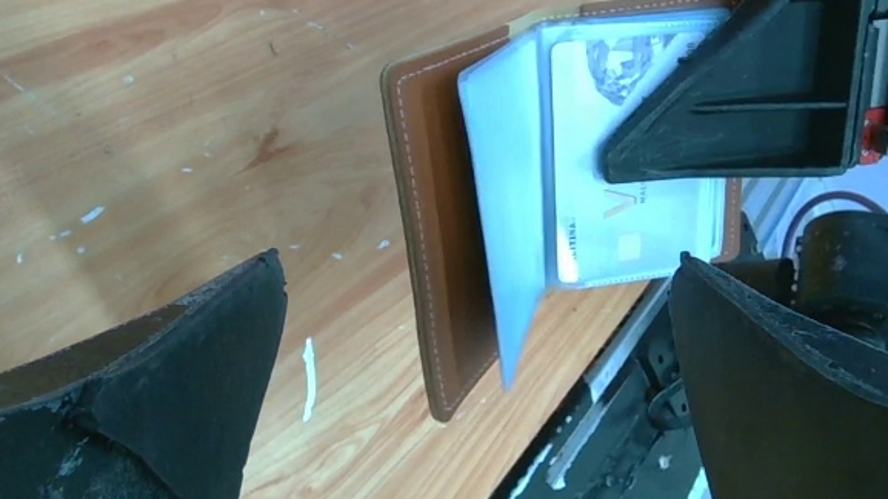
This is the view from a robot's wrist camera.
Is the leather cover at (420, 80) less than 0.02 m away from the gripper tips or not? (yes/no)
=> no
